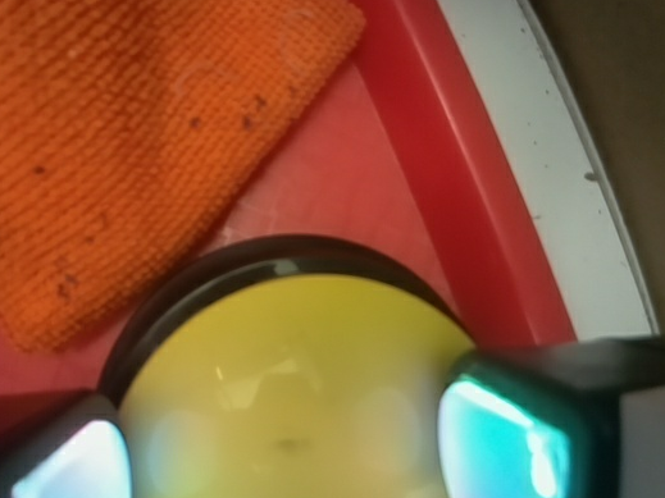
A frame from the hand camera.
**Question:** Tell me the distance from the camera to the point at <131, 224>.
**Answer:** Roughly 2.9 in from the viewpoint.

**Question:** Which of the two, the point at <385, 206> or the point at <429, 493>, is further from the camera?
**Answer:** It would be the point at <385, 206>.

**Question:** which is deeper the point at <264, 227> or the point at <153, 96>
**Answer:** The point at <264, 227> is deeper.

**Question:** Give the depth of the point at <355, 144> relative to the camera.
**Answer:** About 4.3 in from the camera.

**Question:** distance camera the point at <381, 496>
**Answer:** Its depth is about 2.6 in.

